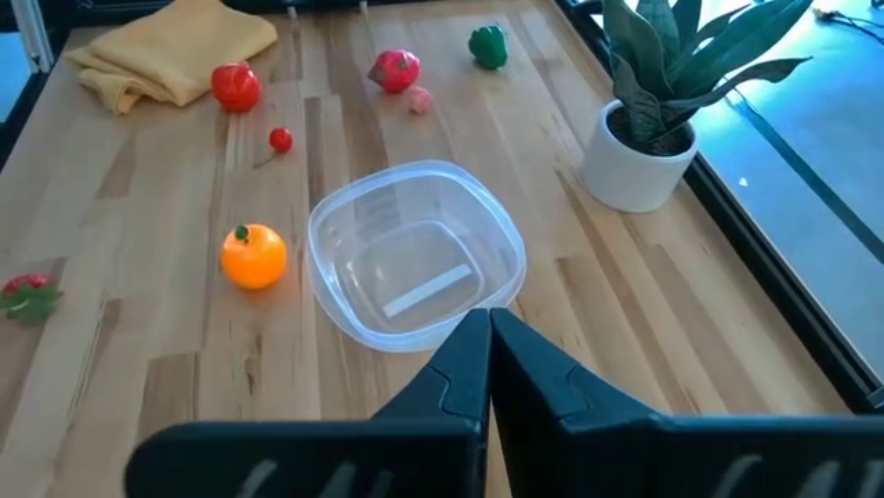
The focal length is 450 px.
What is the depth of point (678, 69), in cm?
39.7
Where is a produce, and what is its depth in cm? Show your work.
Location: (253, 251)
Edge pixels: (253, 224), (253, 288)
Apparent size = 288 - 224 = 64 px
True size ≈ 5.4 cm
Distance from the camera = focal length × true size / apparent size = 450 × 5.4 / 64 = 38.0 cm
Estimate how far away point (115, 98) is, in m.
0.513
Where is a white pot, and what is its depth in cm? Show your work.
Location: (630, 179)
Edge pixels: (588, 144), (679, 176)
Apparent size = √((679 - 588)² + (176 - 144)²) = 96 px
True size ≈ 9.6 cm
Distance from the camera = focal length × true size / apparent size = 450 × 9.6 / 96 = 45.0 cm
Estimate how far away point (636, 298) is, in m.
0.411
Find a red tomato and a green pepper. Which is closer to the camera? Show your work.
Red tomato: at (235, 78), depth ≈ 51.1 cm
Green pepper: at (486, 39), depth ≈ 58.4 cm
Compare the depths: 51.1 < 58.4
Closer: red tomato
